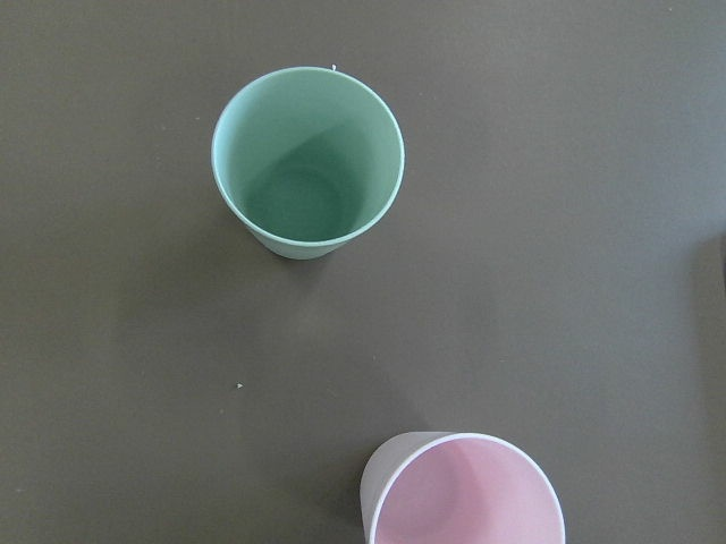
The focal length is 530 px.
Question: Camera distance of point (141, 445) in cm? A rough figure will do.
Answer: The z-distance from the camera to point (141, 445) is 26 cm.

Question: Of the two, point (132, 117) and point (705, 75), which is closest to the camera?
Answer: Looking at point (132, 117) and point (705, 75), the camera sits closer to point (132, 117).

Question: Depth of point (376, 357) from the viewer in cm? A rough figure will do.
Answer: The camera sees point (376, 357) at a depth of 28 cm.

Question: Report the depth value at point (83, 391). [cm] A rough figure will do.
Answer: The depth of point (83, 391) is 26 cm.

Question: Report the point-to-point distance between point (376, 357) and point (83, 391). [cm] A rough figure will do.
Answer: Point (376, 357) and point (83, 391) are 15 cm apart.

Question: Estimate the camera's range to point (488, 305). [cm] A rough figure will do.
Answer: In this image, the depth of point (488, 305) is roughly 30 cm.

